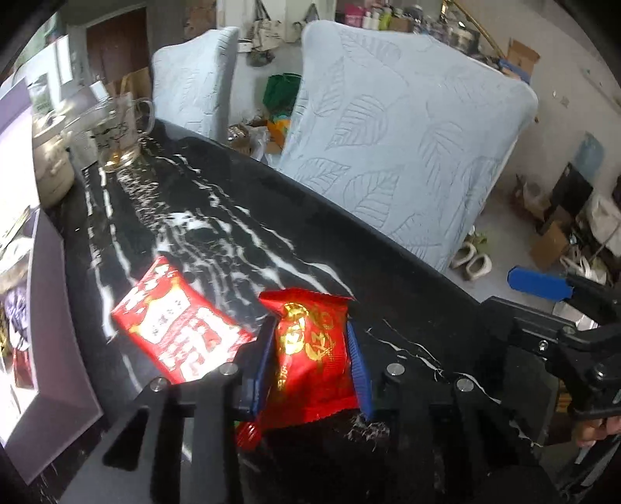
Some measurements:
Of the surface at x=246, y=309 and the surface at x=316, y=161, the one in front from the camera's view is the surface at x=246, y=309.
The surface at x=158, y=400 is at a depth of 0.056 meters.
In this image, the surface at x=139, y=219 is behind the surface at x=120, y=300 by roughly 0.051 meters.
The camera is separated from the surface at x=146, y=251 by 0.167 meters.
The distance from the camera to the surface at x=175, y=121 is 0.498 meters.
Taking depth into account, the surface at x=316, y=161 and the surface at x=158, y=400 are 0.449 meters apart.
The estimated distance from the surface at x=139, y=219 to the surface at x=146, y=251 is 0.051 meters.
